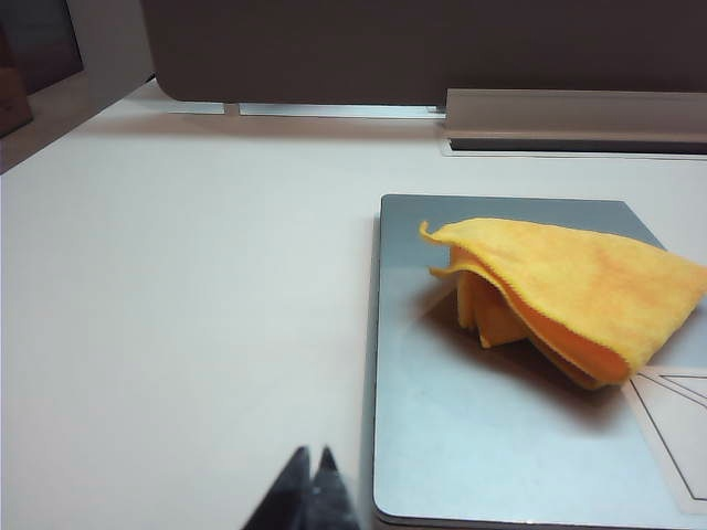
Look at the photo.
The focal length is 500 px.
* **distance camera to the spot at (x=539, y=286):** 292 millimeters
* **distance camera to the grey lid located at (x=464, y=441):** 245 millimeters
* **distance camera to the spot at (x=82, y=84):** 2724 millimeters
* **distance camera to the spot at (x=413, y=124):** 784 millimeters
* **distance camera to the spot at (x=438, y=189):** 562 millimeters
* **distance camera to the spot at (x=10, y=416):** 280 millimeters
